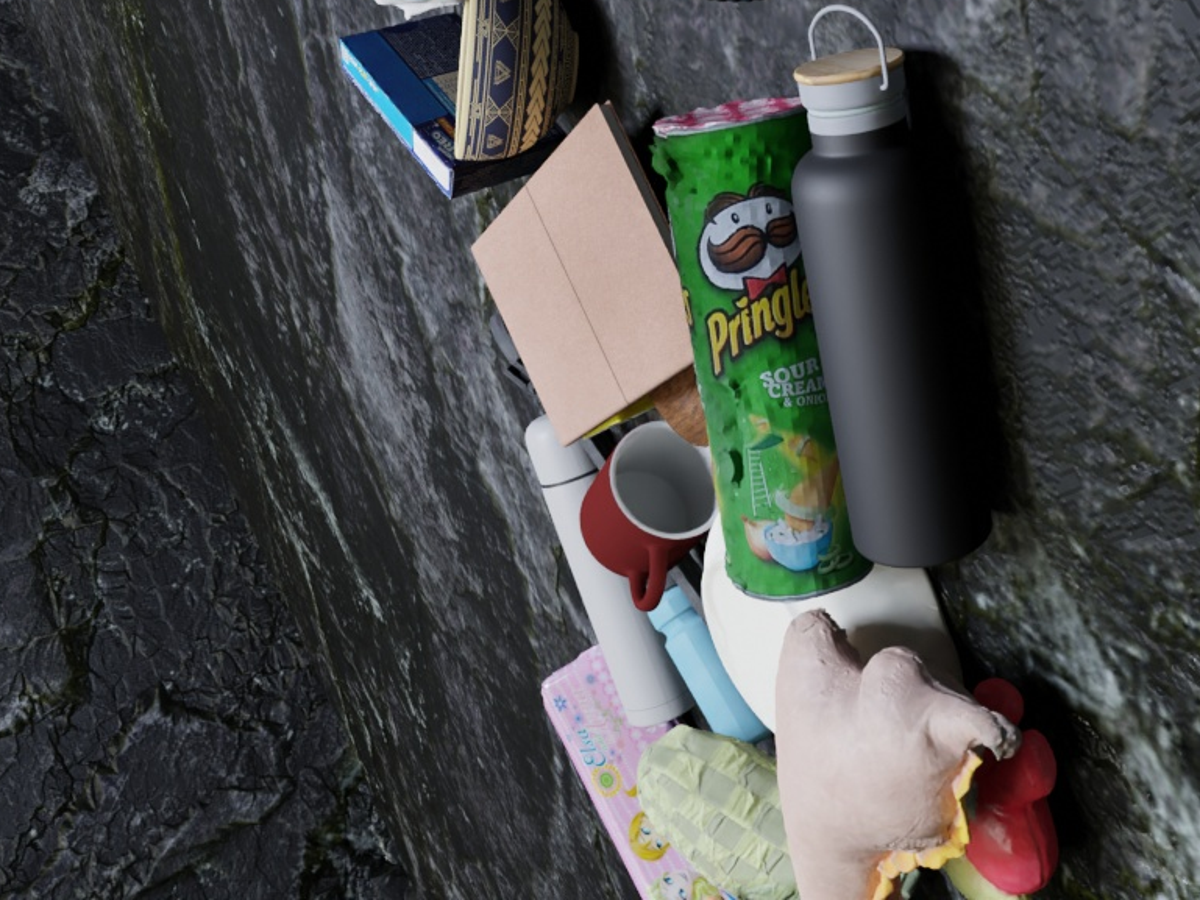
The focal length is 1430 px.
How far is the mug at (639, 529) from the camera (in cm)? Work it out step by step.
Opposite edges: (691, 444), (607, 569)
Physical size across the view ≈ 8.9 cm
Apparent size = √((691 − 607)² + (569 − 444)²) = 151 px
Depth = focal length × physical size / apparent size = 1430 × 8.9 / 151 = 84.3 cm
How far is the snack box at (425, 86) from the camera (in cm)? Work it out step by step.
Opposite edges: (383, 27), (517, 178)
Physical size across the view ≈ 12.5 cm
Apparent size = √((517 − 383)² + (178 − 27)²) = 202 px
Depth = focal length × physical size / apparent size = 1430 × 12.5 / 202 = 88.5 cm
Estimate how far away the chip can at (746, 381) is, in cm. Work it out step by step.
Opposite edges: (724, 102), (816, 598)
Physical size across the view ≈ 22.8 cm
Apparent size = √((816 − 724)² + (598 − 102)²) = 504 px
Depth = focal length × physical size / apparent size = 1430 × 22.8 / 504 = 64.7 cm
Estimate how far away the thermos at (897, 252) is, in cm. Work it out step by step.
Opposite edges: (834, 4), (936, 566)
Physical size across the view ≈ 23.4 cm
Apparent size = √((936 − 834)² + (566 − 4)²) = 571 px
Depth = focal length × physical size / apparent size = 1430 × 23.4 / 571 = 58.6 cm
